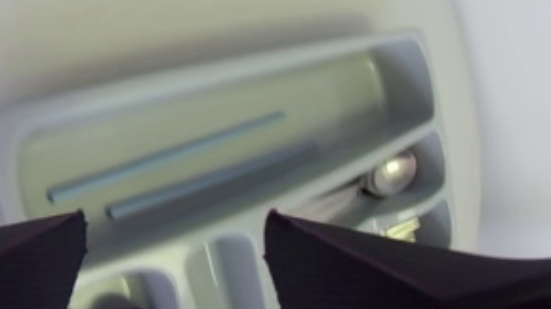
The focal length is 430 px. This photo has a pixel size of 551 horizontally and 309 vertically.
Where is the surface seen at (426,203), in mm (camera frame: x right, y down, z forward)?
(134, 44, 367)

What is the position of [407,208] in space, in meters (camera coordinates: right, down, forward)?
(0.114, 0.047, 0.360)

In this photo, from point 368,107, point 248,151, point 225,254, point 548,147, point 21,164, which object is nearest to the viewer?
point 21,164

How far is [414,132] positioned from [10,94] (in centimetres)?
29.7

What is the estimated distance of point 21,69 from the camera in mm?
194

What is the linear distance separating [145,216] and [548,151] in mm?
615

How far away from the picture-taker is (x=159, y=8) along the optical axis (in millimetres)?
254

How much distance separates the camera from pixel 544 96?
1.851 feet

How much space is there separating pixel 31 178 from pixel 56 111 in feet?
0.150

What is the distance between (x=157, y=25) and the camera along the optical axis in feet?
0.831

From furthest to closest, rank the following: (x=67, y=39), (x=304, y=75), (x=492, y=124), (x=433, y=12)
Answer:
(x=492, y=124)
(x=433, y=12)
(x=304, y=75)
(x=67, y=39)

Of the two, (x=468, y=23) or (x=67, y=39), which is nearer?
(x=67, y=39)

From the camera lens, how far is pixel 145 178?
24.1 centimetres

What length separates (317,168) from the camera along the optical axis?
295mm

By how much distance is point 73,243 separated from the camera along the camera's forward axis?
9.8cm

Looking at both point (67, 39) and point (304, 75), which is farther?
point (304, 75)

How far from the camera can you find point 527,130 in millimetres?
602

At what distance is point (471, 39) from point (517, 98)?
0.116 m

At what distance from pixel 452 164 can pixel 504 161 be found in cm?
18.0

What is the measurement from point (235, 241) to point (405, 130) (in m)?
0.183

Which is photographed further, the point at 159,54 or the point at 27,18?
the point at 159,54

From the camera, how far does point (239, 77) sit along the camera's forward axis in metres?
0.237

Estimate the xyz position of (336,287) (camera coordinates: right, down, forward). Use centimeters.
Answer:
(1.2, 2.6, 8.1)
